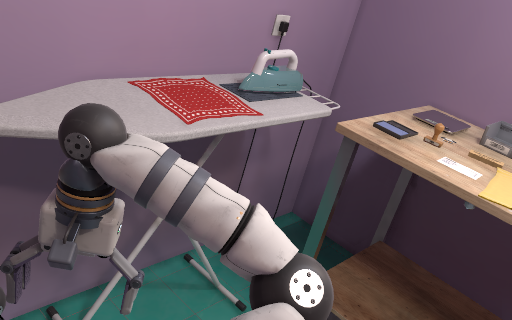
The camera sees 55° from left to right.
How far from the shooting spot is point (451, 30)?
2052mm

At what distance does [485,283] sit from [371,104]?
948 millimetres

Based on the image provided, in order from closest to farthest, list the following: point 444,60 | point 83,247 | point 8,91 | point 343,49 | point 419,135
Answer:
point 83,247 < point 8,91 < point 419,135 < point 444,60 < point 343,49

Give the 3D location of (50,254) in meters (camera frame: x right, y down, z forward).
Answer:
(-0.204, 0.094, 0.484)

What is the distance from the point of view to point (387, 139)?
5.217ft

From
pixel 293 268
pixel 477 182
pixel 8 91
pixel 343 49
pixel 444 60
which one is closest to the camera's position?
pixel 293 268

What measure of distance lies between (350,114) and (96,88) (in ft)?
4.667

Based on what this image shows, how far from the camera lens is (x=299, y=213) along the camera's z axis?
2767 millimetres

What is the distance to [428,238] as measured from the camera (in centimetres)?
226.9

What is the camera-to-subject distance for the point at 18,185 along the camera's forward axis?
1.449 metres

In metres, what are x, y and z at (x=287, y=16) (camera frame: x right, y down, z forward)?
(0.126, -0.576, 1.958)

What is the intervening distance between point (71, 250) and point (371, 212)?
2112mm

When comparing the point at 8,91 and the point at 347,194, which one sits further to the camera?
the point at 347,194

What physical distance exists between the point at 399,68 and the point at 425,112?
360 millimetres

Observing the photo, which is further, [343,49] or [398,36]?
[343,49]

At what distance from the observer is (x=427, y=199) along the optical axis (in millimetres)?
2242

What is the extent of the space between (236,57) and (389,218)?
1071mm

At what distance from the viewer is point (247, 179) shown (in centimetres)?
231.9

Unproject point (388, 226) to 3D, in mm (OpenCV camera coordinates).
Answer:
(631, 317, 2322)

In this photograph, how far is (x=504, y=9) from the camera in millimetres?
1906

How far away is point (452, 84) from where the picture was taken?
82.07 inches

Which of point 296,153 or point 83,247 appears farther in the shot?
point 296,153

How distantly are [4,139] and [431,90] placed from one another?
1.692 m
